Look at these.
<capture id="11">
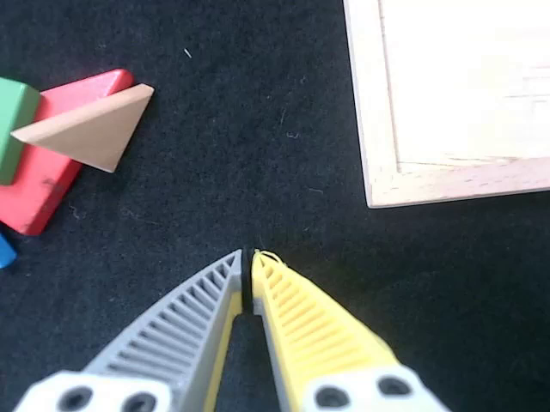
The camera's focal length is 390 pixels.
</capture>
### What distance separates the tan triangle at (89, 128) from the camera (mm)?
126 millimetres

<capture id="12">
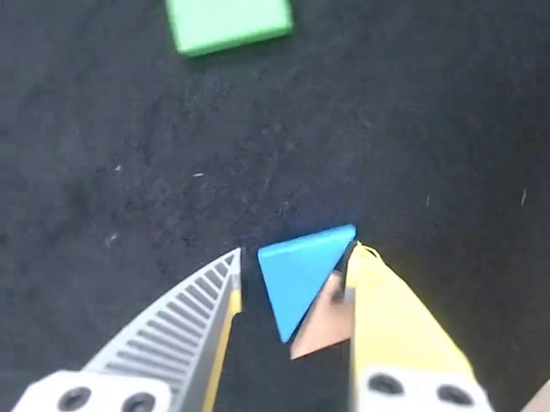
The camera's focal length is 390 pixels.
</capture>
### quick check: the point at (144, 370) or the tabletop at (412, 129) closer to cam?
the point at (144, 370)

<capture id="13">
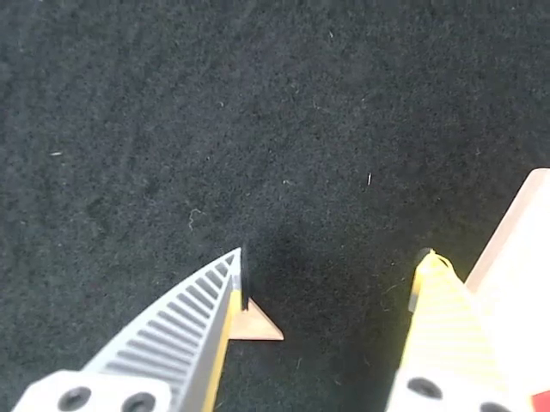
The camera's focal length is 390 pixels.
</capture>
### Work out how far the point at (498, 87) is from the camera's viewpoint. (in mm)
152 millimetres

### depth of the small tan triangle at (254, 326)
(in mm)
145 millimetres

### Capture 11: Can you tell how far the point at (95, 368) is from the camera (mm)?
80 millimetres

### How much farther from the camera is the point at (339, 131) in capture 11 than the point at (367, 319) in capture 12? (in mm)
42 millimetres

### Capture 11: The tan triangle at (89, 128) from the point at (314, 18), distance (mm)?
87 millimetres

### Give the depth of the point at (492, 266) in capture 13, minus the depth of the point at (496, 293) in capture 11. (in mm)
21 millimetres

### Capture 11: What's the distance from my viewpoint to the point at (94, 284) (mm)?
141 millimetres

